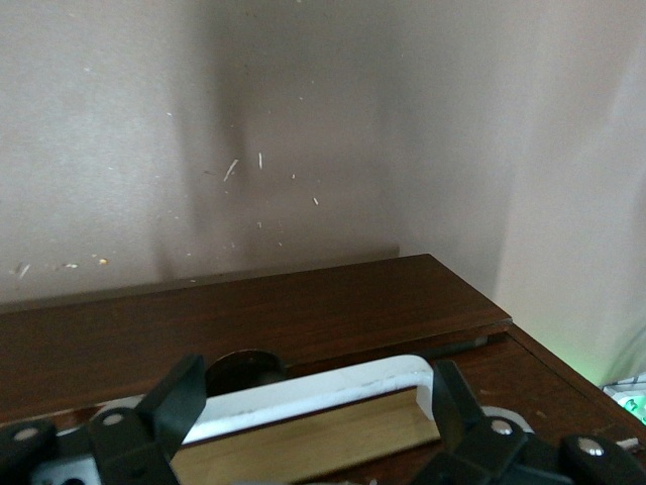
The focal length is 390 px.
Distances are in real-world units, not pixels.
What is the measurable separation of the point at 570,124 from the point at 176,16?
0.32 m

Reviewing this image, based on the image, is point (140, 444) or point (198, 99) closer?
point (140, 444)

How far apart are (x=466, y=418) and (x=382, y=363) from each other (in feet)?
0.19

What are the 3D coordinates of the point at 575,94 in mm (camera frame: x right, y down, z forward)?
(207, -126, 322)

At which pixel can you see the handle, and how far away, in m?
(323, 389), 0.154 m

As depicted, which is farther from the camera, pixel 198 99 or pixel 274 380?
pixel 198 99

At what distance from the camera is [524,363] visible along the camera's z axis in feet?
0.71

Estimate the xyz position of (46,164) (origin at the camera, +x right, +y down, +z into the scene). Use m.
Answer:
(-0.166, -0.049, 0.230)

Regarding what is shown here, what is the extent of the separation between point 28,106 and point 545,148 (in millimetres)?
373

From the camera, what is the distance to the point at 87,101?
0.23m

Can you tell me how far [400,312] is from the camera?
24.7cm

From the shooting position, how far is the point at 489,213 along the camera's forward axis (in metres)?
0.34

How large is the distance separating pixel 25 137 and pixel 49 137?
1.2 cm

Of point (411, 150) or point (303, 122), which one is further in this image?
point (411, 150)

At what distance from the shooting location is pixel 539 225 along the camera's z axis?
36.3cm

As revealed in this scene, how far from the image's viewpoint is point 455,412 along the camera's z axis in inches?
4.60

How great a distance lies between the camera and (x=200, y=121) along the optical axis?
0.25m

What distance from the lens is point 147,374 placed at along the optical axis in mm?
195
